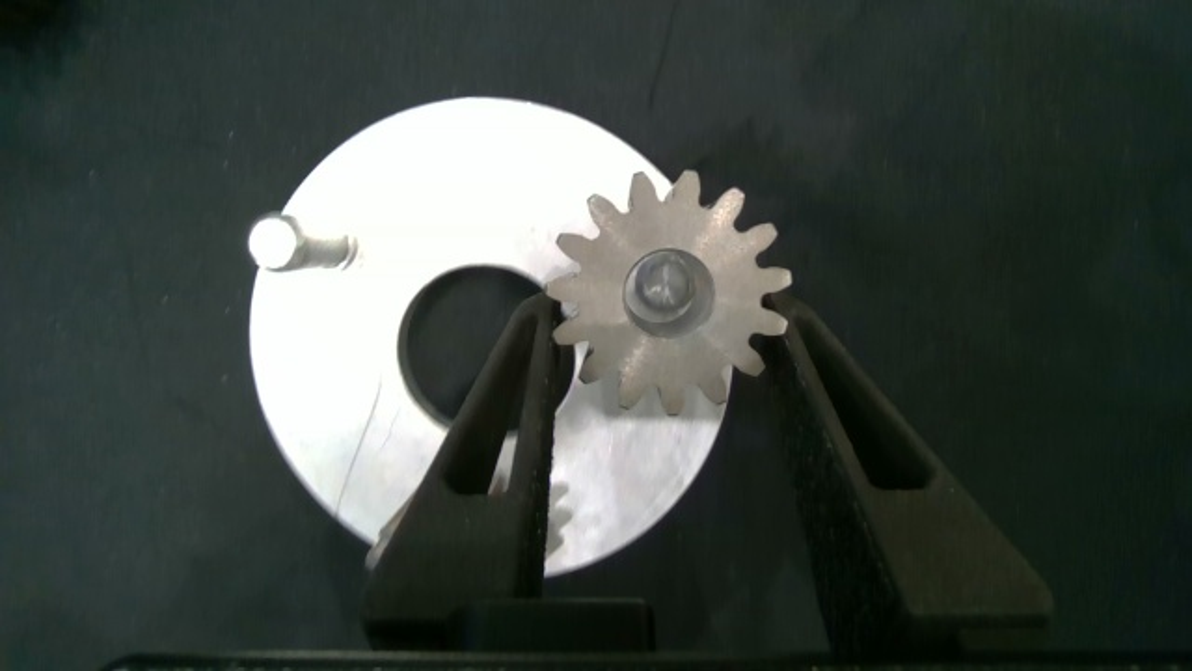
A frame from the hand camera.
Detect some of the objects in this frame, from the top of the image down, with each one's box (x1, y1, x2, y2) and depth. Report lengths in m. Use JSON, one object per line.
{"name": "silver metal disc", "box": [250, 99, 725, 576], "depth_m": 0.164}
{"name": "metal peg", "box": [248, 212, 356, 270], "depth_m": 0.141}

